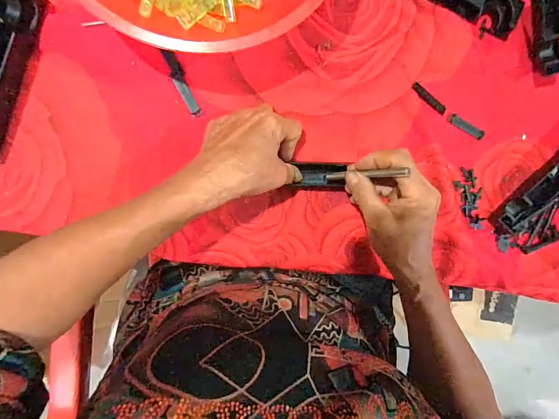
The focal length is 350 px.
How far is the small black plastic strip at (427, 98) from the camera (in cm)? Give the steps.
Edge pixels: (412, 84), (445, 113)
Real span across the view ≈ 4.7 cm
Span in pixels = √((445 - 412)² + (113 - 84)²) = 44 px
Distance = focal length · real span / span in pixels = 350 · 4.7 / 44 = 37.4 cm
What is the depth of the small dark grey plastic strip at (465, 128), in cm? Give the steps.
Edge pixels: (447, 115), (483, 137)
Real span across the view ≈ 4.6 cm
Span in pixels = √((483 - 447)² + (137 - 115)²) = 42 px
Distance = focal length · real span / span in pixels = 350 · 4.6 / 42 = 38.3 cm
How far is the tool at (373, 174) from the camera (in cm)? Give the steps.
Edge pixels: (326, 177), (410, 172)
Real span across the view ≈ 7.9 cm
Span in pixels = √((410 - 326)² + (177 - 172)²) = 84 px
Distance = focal length · real span / span in pixels = 350 · 7.9 / 84 = 32.9 cm
